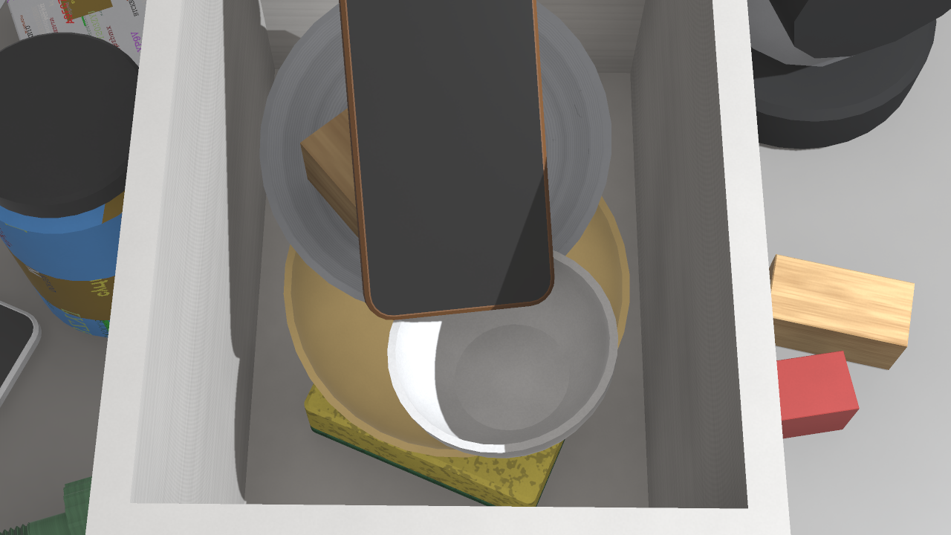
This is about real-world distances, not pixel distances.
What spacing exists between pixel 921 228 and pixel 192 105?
0.368m

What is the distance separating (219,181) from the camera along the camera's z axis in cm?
56.5

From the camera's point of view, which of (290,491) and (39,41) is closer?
(39,41)

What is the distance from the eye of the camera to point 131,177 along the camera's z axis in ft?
1.508

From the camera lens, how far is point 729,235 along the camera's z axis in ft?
1.489

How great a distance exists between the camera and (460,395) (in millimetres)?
555

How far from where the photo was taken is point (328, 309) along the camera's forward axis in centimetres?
61.9

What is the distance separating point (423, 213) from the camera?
1.734 ft

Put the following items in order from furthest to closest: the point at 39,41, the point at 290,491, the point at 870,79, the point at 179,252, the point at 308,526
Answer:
the point at 870,79
the point at 290,491
the point at 39,41
the point at 179,252
the point at 308,526

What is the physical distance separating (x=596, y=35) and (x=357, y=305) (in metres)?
0.181

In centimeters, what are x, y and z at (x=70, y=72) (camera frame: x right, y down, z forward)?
(-15.8, -7.6, 57.0)

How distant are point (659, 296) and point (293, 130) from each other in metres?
0.166

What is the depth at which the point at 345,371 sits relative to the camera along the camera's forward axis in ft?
2.006

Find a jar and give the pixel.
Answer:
(66,168)

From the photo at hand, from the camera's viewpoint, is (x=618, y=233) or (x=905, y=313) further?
(x=905, y=313)

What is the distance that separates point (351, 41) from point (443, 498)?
0.221 meters

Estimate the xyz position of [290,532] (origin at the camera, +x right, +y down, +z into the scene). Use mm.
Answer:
(-52, 75, 415)

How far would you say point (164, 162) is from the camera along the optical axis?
462 mm
